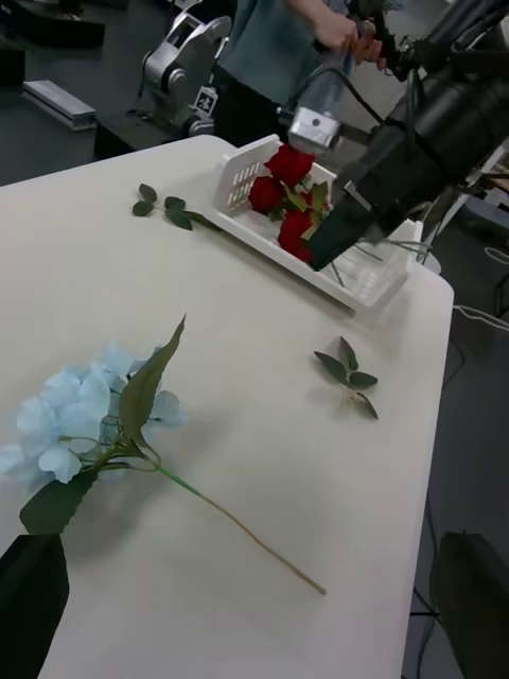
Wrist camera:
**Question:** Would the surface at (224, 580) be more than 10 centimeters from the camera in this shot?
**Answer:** Yep.

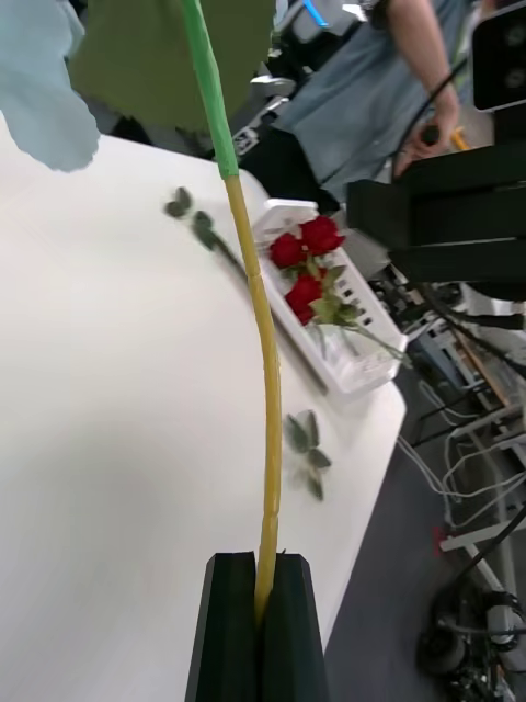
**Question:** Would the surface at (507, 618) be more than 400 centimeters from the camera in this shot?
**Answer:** Nope.

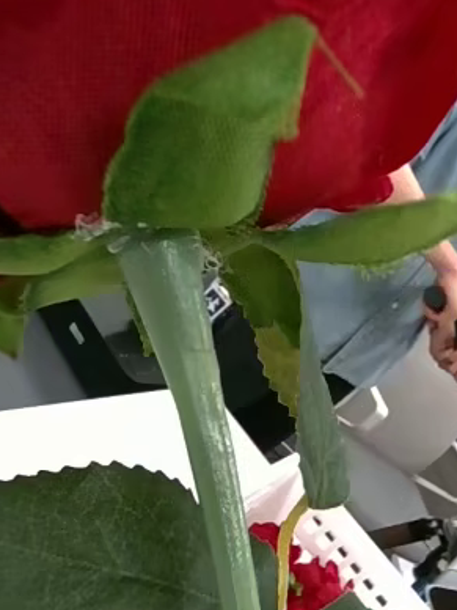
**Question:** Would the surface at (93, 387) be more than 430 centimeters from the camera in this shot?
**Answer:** Nope.

